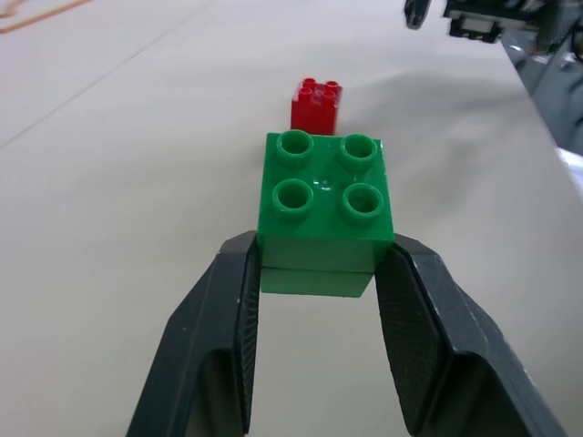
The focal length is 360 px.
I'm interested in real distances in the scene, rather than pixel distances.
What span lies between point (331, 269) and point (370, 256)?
12 millimetres

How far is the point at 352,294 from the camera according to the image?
109 millimetres

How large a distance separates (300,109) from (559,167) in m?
0.21

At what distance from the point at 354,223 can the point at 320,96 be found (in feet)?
0.67

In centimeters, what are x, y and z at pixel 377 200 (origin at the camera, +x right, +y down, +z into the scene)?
(2.1, -0.5, 8.8)

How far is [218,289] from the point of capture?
6.9 centimetres

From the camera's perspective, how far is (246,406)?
67 millimetres

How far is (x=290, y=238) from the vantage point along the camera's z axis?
0.282 feet

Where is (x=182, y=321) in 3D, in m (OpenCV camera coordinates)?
(-0.020, 0.018, 0.064)

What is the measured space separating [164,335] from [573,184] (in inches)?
12.29

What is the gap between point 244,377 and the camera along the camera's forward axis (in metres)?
0.06

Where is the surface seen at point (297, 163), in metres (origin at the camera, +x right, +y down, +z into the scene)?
(0.002, -0.015, 0.094)

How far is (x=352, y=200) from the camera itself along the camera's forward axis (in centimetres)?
9.1

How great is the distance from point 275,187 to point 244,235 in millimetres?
15

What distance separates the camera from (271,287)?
108 millimetres

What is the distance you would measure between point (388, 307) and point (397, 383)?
17 mm

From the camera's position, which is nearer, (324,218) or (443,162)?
(324,218)

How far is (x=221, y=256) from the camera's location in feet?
0.26

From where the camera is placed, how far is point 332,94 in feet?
0.87

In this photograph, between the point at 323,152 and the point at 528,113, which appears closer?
the point at 323,152
